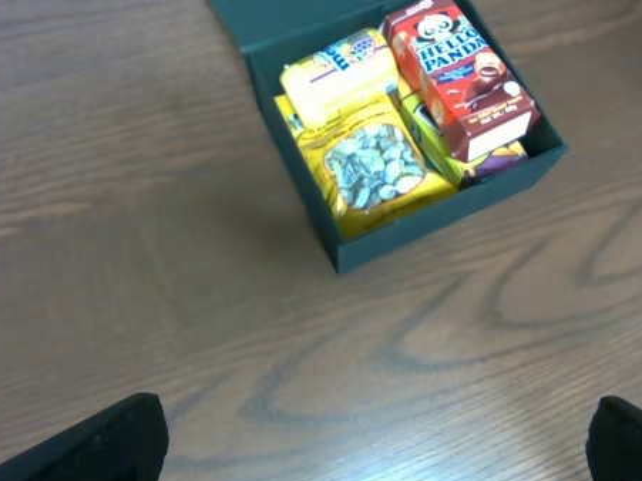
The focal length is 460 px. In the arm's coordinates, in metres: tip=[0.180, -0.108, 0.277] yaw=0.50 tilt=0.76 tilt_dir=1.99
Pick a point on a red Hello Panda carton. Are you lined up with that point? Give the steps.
Red Hello Panda carton: pixel (456, 71)
Spot straight below the gripper: (342, 406)
Offset right in the image ≈ 0.078 m
Offset up in the image ≈ 0.250 m
Image right, in the arm's axes = (cos(yaw), sin(yaw)) = (cos(0.50), sin(0.50)) = (0.878, 0.479)
Image up, in the arm's axes = (-sin(yaw), cos(yaw)) = (-0.479, 0.878)
Move = offset right · image right + offset up · image up = 0.078 · (0.878, 0.479) + 0.250 · (-0.479, 0.878) = (-0.051, 0.257) m
Goal = tip + move = (0.180, -0.108) + (-0.051, 0.257) = (0.129, 0.149) m
Distance to move = √((-0.051)² + 0.257²) = 0.262 m
Lined up (within 0.02 m)? 0.262 ≥ 0.02, so no
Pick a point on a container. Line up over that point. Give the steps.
Container: pixel (385, 234)
Spot straight below the gripper: (342, 406)
Offset right in the image ≈ 0.026 m
Offset up in the image ≈ 0.123 m
Image right, in the arm's axes = (cos(yaw), sin(yaw)) = (cos(0.50), sin(0.50)) = (0.878, 0.479)
Image up, in the arm's axes = (-sin(yaw), cos(yaw)) = (-0.479, 0.878)
Move = offset right · image right + offset up · image up = 0.026 · (0.878, 0.479) + 0.123 · (-0.479, 0.878) = (-0.036, 0.120) m
Goal = tip + move = (0.180, -0.108) + (-0.036, 0.120) = (0.144, 0.012) m
Distance to move = √((-0.036)² + 0.120²) = 0.125 m
Already lined up (within 0.02 m)? 0.125 ≥ 0.02, so no
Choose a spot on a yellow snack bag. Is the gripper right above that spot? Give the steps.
Yellow snack bag: pixel (370, 162)
Spot straight below the gripper: (342, 406)
Offset right in the image ≈ 0.018 m
Offset up in the image ≈ 0.199 m
Image right, in the arm's axes = (cos(yaw), sin(yaw)) = (cos(0.50), sin(0.50)) = (0.878, 0.479)
Image up, in the arm's axes = (-sin(yaw), cos(yaw)) = (-0.479, 0.878)
Move = offset right · image right + offset up · image up = 0.018 · (0.878, 0.479) + 0.199 · (-0.479, 0.878) = (-0.080, 0.183) m
Goal = tip + move = (0.180, -0.108) + (-0.080, 0.183) = (0.100, 0.075) m
Distance to move = √((-0.080)² + 0.183²) = 0.200 m
Lined up (within 0.02 m)? 0.200 ≥ 0.02, so no
